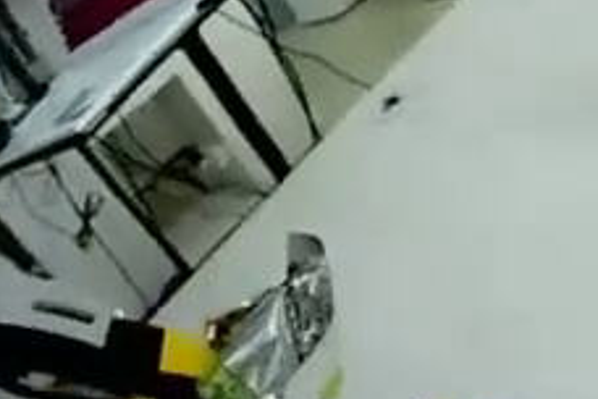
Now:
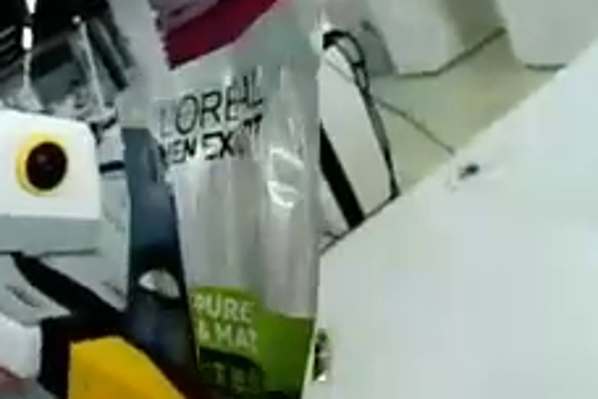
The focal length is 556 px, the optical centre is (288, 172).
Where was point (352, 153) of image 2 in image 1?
[267, 106]
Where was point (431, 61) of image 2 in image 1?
[332, 6]
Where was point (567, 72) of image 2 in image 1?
out of view
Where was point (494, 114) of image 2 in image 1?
[403, 46]
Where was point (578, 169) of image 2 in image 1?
[503, 84]
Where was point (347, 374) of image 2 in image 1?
hidden
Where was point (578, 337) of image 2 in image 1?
[537, 253]
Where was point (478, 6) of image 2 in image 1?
out of view
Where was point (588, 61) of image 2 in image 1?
out of view
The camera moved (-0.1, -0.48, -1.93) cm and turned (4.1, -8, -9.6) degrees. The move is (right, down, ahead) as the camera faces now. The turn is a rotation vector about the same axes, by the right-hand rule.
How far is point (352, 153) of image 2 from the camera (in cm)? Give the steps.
In image 1: (267, 106)
Lens distortion: small
Corrected for the turn = (267, 106) rotated by (-4.1, 8, 9.6) degrees = (352, 150)
Disparity in y = 150 − 153 = -3 px, too small to triangulate
Depth by eye ≈ 227.6 cm
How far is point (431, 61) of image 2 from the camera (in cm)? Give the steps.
In image 1: (332, 6)
Lens distortion: small
Corrected for the turn = (332, 6) rotated by (-4.1, 8, 9.6) degrees = (434, 61)
Disparity in x = 434 − 431 = 3 px, too small to triangulate
Depth by eye ≈ 378.5 cm
